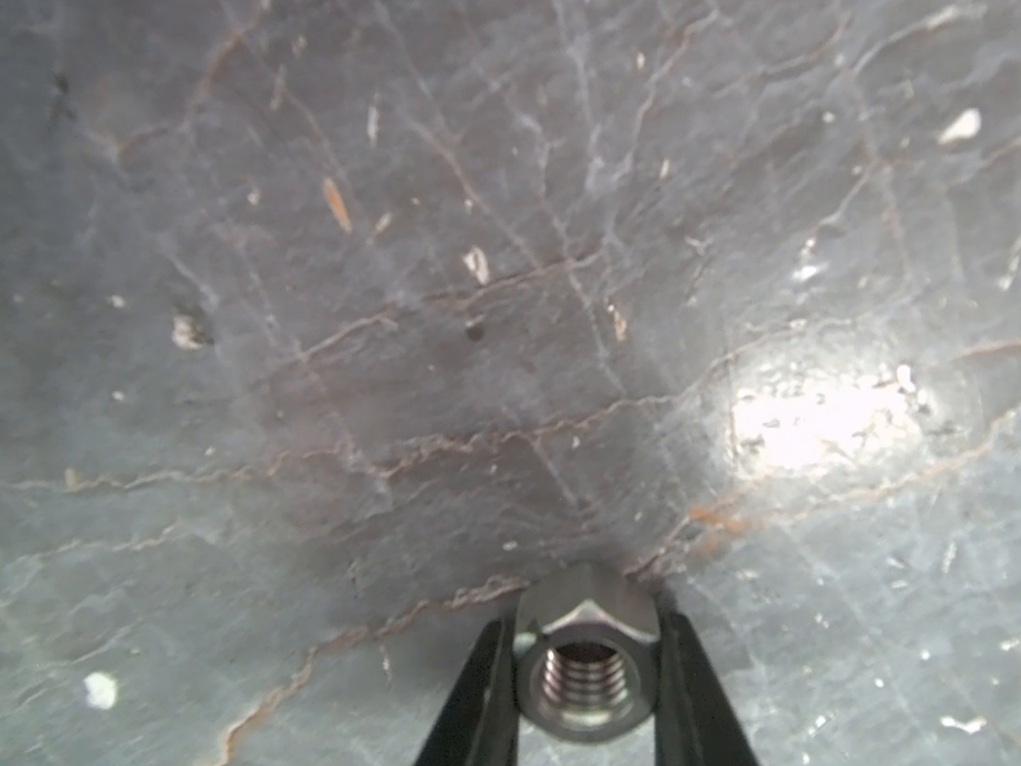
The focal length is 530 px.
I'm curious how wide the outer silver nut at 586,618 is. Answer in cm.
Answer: Just about 2.3 centimetres.
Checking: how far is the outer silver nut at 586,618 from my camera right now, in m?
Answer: Its depth is about 0.084 metres.
